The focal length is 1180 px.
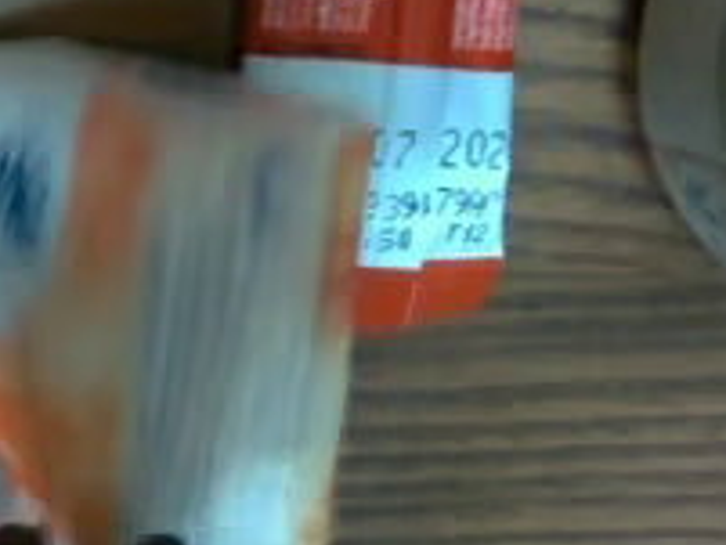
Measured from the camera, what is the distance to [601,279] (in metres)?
0.155

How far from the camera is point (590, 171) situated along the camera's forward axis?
150 mm

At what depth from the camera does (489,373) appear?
157 millimetres

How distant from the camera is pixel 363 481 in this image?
15.9 centimetres

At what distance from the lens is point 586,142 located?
5.83 inches

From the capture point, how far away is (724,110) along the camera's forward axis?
12.2 centimetres

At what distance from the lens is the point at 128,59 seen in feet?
0.423

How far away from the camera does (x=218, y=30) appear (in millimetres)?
134

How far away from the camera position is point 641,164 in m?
0.150
